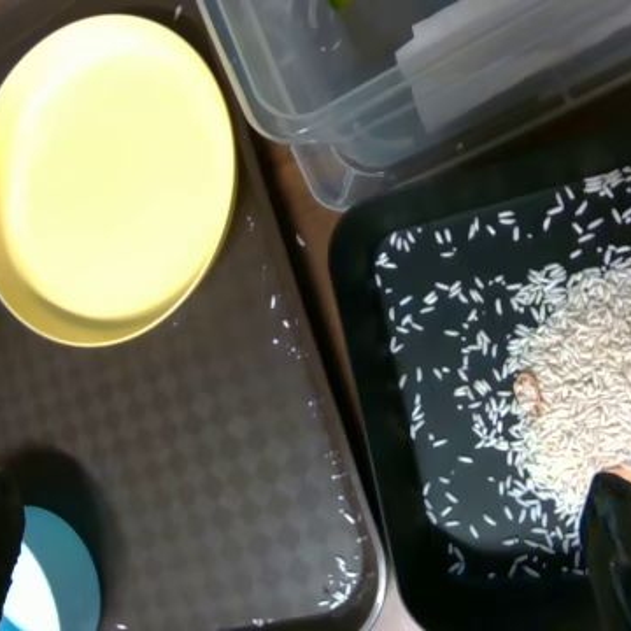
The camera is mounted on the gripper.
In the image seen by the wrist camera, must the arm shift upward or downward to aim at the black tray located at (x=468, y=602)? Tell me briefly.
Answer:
Down, in the camera frame.
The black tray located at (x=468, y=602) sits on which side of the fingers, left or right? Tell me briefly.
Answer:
Right, no doubt.
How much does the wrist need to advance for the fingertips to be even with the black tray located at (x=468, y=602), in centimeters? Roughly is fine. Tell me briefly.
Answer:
Close to 10 cm.
